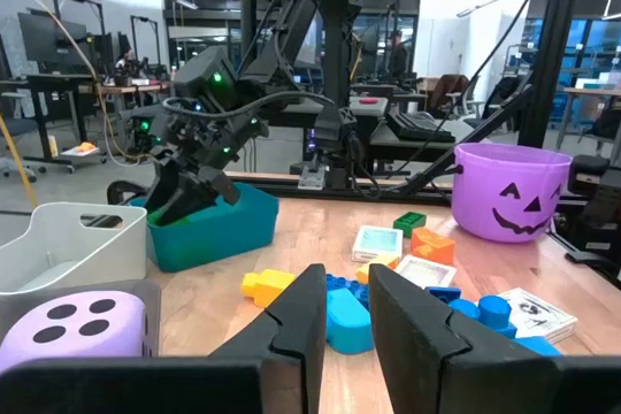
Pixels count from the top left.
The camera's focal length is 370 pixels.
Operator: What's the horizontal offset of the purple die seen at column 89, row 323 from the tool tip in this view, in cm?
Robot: Left: 15.7 cm.
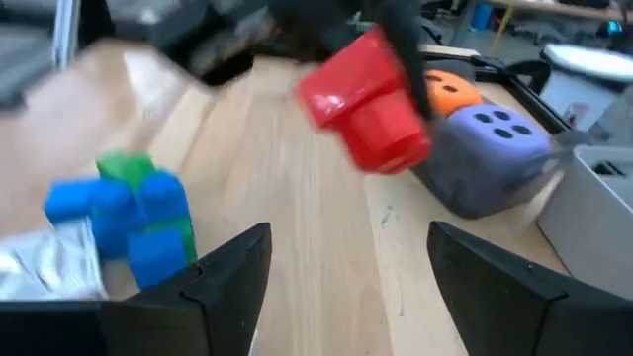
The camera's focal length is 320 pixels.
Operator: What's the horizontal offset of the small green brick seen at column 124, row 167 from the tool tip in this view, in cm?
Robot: Left: 17.5 cm.
